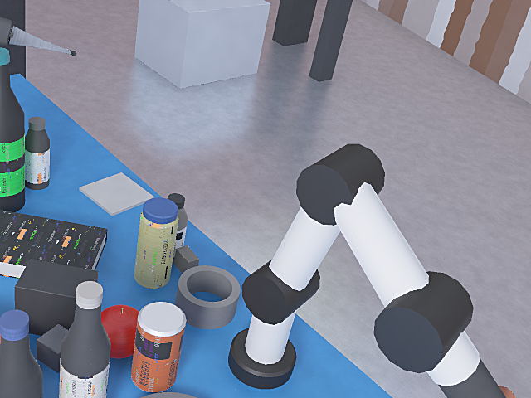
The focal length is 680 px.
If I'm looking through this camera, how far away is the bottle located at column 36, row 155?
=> Approximately 1.27 m.
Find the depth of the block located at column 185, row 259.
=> Approximately 1.17 m.
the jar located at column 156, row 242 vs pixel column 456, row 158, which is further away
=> Pixel column 456, row 158.
